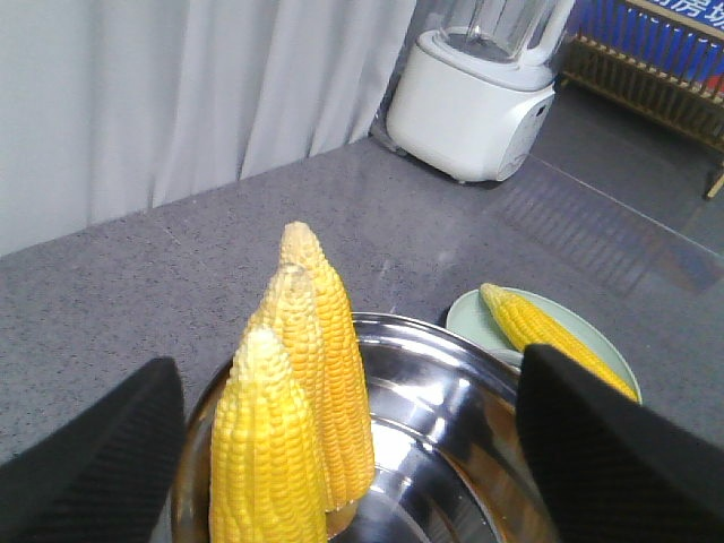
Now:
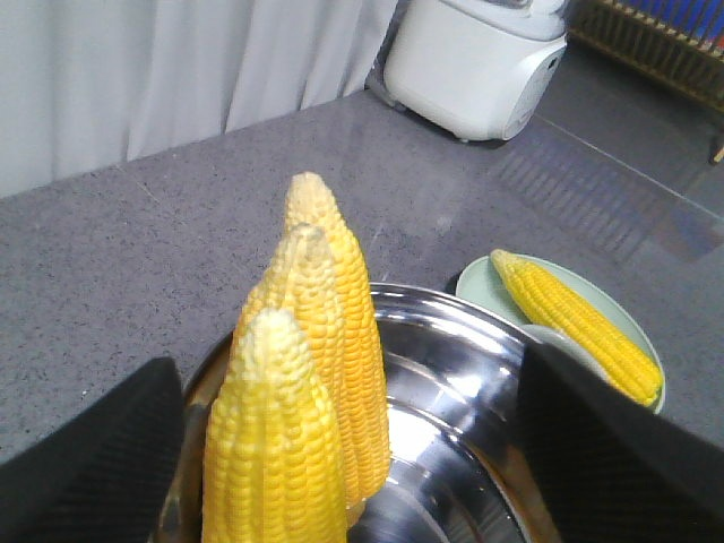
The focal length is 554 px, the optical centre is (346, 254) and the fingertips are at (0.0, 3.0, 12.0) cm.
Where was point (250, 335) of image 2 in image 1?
[243, 347]
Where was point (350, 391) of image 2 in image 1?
[334, 403]
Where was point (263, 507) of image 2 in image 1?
[254, 480]
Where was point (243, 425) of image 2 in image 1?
[239, 416]
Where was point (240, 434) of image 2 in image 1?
[237, 423]
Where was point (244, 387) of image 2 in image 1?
[240, 386]
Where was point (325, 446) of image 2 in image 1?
[301, 434]
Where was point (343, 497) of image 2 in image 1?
[318, 479]
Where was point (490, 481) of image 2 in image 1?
[460, 481]
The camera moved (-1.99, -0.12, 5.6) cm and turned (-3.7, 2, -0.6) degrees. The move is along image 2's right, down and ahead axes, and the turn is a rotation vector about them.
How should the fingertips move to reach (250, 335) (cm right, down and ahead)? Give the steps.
Same point in image 1: (243, 347)
Lens distortion: small
With the camera's turn undone = (243, 347) rotated by (3.7, -2, 0.6) degrees = (223, 310)
Disparity in x = 223 − 250 = -27 px
Pixels from centre = 223 − 346 = -123 px
Depth = (focal length × move right − pixels from centre × move ahead) / disparity = (554 × (-1.99) − (-123) × 5.6) / (-27) = (-1102.46 − (-688.8)) / (-27) = -413.66 / (-27) = 15.3 cm
Right of the camera = (x − centre x) × depth / focal length = (250 − 346) × 15.3 / 554 = -2.7 cm
Down from the camera = (y − centre y) × depth / focal length = (335 − 254) × 15.3 / 554 = 2.2 cm
Offset = (right, down, depth) − fingertips = (-2.7, 2.2, 15.3) − (0.0, 3.0, 12.0) = (-2.7, -0.8, 3.3) cm
Would the fingertips close on that exact spot? no
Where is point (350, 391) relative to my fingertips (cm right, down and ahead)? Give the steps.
Same point in image 1: (334, 403)
Lens distortion: small
With the camera's turn undone = (334, 403) rotated by (3.7, -2, 0.6) degrees = (314, 365)
Disparity in x = 314 − 350 = -36 px
Pixels from centre = 314 − 346 = -32 px
Depth = (focal length × move right − pixels from centre × move ahead) / disparity = (554 × (-1.99) − (-32) × 5.6) / (-36) = (-1102.46 − (-179.2)) / (-36) = -923.26 / (-36) = 25.6 cm
Right of the camera = (x − centre x) × depth / focal length = (350 − 346) × 25.6 / 554 = 0.2 cm
Down from the camera = (y − centre y) × depth / focal length = (391 − 254) × 25.6 / 554 = 6.3 cm
Offset = (right, down, depth) − fingertips = (0.2, 6.3, 25.6) − (0.0, 3.0, 12.0) = (0.2, 3.3, 13.6) cm
Would the fingertips close on that exact spot? no
